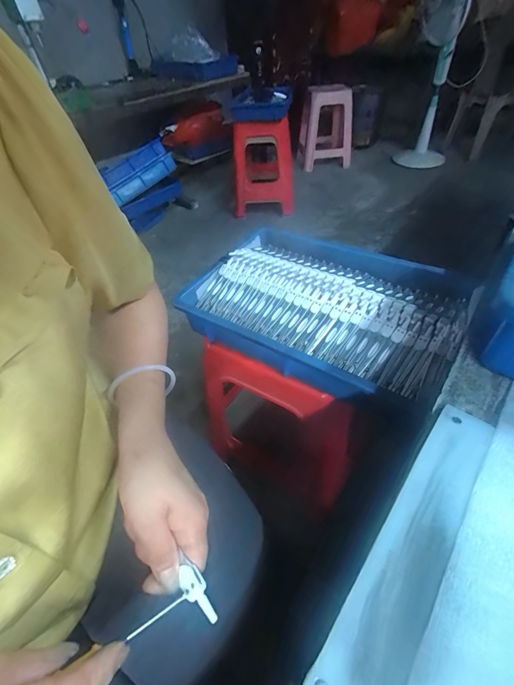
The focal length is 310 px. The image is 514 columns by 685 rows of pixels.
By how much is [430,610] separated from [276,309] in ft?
1.298

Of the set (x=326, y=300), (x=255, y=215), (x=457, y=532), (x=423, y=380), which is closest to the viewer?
(x=457, y=532)

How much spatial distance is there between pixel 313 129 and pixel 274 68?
0.384 m

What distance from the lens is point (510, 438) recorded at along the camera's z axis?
21.8cm

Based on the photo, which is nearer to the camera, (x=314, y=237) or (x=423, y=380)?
(x=423, y=380)

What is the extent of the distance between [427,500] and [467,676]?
0.077m

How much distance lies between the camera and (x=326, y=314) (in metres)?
0.473

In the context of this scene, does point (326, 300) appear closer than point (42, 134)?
No

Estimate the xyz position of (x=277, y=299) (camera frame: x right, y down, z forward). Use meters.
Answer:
(0.034, -0.071, 0.510)

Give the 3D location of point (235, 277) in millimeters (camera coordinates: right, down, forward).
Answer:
(-39, -116, 550)

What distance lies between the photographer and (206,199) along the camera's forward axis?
1.864 m

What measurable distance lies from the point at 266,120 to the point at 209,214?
610 mm

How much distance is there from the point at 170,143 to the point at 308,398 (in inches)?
73.03

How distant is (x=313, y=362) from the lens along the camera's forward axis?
1.337 ft

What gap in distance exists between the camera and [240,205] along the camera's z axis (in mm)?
1763

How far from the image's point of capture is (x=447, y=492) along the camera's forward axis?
0.198 meters

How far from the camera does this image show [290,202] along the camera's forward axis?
165.4 cm

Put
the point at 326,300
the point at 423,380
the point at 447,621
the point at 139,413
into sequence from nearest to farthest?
the point at 447,621, the point at 139,413, the point at 423,380, the point at 326,300

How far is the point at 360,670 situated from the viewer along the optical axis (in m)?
0.149

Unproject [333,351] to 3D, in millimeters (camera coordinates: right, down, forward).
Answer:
(112, 13, 452)

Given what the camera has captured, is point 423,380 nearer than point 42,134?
No

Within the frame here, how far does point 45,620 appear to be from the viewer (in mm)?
223

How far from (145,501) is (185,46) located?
200.2 centimetres
